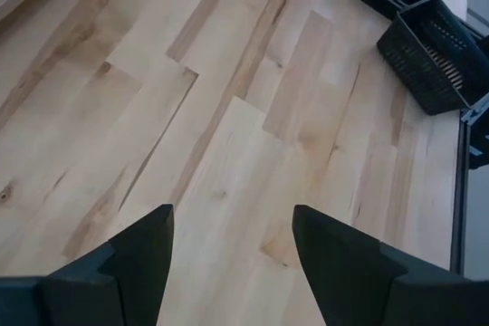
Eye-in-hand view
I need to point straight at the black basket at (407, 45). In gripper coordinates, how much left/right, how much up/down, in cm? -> It's 25.8 cm to the right and 7.4 cm up in the gripper's frame.
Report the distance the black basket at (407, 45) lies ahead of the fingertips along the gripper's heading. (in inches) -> Looks like 12.9 in.
